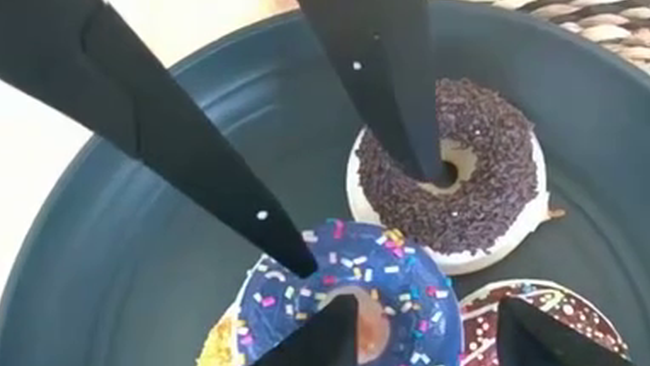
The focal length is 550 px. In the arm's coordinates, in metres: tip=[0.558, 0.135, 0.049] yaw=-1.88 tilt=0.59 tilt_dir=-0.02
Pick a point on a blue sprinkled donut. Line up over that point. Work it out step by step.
Blue sprinkled donut: pixel (368, 257)
Going straight down, the gripper lands at: (434, 329)
Gap right in the image ≈ -0.014 m
Gap up in the image ≈ 0.014 m
Image right, in the arm's axes = (cos(yaw), sin(yaw)) = (cos(-1.88), sin(-1.88)) = (-0.304, -0.953)
Image up, in the arm's axes = (-sin(yaw), cos(yaw)) = (0.953, -0.304)
Move = gap right × image right + gap up × image up = -0.014 × (-0.304, -0.953) + 0.014 × (0.953, -0.304) = (0.018, 0.009) m
New position = tip + move = (0.558, 0.135) + (0.018, 0.009) = (0.576, 0.144) m
Distance to move = √(0.018² + 0.009²) = 0.02012 m
Lined up already (within 0.02 m)? 0.02012 ≥ 0.02, so no
